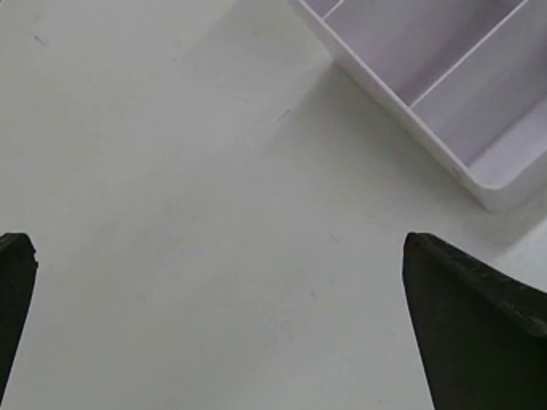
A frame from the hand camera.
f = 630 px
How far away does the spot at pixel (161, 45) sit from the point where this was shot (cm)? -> ~44.3 centimetres
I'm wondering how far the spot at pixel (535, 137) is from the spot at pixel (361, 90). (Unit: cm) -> ~10.2 centimetres
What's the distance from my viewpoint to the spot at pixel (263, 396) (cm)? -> ~36.3 centimetres
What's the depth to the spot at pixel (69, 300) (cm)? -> ~42.4 centimetres
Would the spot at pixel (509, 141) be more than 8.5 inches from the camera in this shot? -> Yes
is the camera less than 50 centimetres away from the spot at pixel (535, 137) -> Yes
